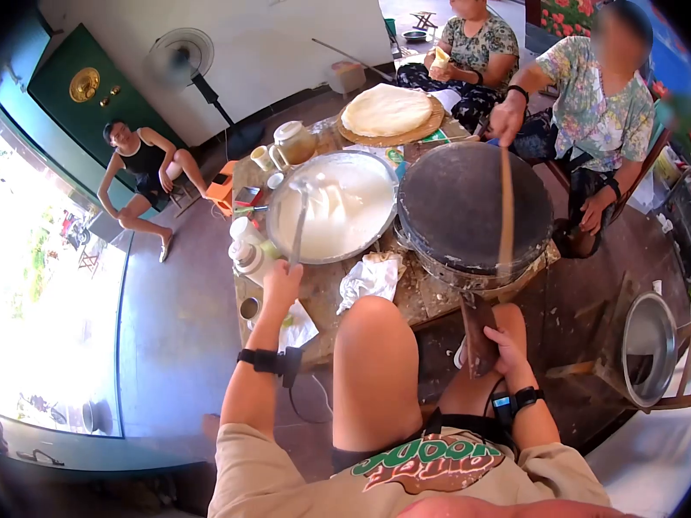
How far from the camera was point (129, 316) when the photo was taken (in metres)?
1.837

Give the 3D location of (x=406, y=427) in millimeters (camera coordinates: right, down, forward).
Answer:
(113, 306, 405)

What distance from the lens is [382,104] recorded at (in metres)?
0.933

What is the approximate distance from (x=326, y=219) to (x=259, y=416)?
523 millimetres

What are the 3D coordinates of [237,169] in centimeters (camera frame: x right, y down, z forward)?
(-48.8, -40.9, 109.4)

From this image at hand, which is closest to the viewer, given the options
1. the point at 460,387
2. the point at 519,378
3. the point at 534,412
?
the point at 534,412

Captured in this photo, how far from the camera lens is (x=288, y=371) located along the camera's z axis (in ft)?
1.329

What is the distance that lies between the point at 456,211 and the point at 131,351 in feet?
8.484

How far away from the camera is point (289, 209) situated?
78.1cm

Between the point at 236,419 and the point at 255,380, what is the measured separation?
71 millimetres

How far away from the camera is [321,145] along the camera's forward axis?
968mm

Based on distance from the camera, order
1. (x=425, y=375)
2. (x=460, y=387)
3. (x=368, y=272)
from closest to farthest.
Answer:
(x=460, y=387) → (x=368, y=272) → (x=425, y=375)

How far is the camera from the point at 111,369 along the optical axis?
1724mm

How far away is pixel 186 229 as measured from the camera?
193.5cm

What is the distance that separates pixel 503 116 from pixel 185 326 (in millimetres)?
2125

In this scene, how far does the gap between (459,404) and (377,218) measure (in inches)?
19.50

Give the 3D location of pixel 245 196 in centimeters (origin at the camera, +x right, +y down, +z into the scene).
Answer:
(-38.6, -24.6, 95.6)

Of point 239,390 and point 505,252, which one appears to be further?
point 505,252

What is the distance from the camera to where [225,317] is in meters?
1.689

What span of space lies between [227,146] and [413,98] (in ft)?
5.915

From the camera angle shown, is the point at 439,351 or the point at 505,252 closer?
the point at 505,252

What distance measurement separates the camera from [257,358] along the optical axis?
37.4 centimetres

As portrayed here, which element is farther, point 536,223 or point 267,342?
point 536,223
